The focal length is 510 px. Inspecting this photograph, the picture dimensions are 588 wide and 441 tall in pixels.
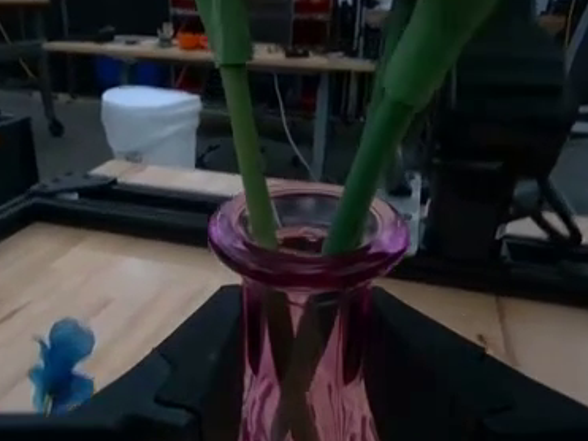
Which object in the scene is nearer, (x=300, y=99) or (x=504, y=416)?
(x=504, y=416)

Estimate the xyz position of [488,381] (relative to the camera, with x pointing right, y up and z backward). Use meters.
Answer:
(0.025, -0.021, -0.068)

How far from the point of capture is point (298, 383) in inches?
3.78

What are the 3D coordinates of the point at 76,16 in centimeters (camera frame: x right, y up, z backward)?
(-161.4, 151.2, -370.6)

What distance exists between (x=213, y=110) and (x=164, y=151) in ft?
3.222

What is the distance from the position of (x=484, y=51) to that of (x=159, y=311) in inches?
10.31

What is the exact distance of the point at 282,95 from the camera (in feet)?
9.269

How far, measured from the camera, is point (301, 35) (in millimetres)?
3143

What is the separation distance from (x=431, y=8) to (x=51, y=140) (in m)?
3.687

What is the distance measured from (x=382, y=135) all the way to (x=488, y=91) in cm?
27.6

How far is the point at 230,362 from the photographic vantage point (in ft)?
0.257

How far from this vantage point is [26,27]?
11.191 ft

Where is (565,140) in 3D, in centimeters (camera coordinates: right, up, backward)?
(17.1, 5.1, -33.6)

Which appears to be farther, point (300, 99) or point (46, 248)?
point (300, 99)

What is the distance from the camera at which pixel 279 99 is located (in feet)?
9.005

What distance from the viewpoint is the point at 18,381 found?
262 mm

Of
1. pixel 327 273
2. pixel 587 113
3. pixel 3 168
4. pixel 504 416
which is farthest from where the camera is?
pixel 587 113

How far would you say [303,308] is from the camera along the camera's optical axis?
0.295ft

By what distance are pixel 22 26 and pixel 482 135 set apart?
151.46 inches

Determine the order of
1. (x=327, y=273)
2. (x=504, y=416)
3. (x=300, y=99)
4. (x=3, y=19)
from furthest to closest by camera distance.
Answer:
(x=3, y=19) > (x=300, y=99) > (x=327, y=273) > (x=504, y=416)

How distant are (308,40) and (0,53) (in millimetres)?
1931

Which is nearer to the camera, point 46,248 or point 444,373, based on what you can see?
point 444,373

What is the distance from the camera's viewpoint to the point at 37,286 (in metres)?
0.349
